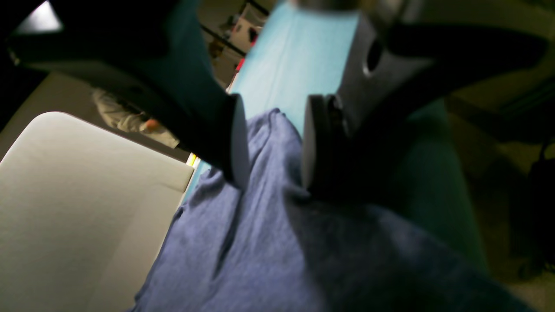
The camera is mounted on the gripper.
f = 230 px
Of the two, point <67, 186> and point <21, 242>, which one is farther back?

point <67, 186>

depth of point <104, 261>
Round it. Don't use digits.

twenty-five inches

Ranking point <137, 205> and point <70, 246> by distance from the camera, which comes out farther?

point <137, 205>

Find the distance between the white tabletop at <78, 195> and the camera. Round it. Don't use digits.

twenty-five inches

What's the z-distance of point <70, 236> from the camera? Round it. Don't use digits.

twenty-four inches

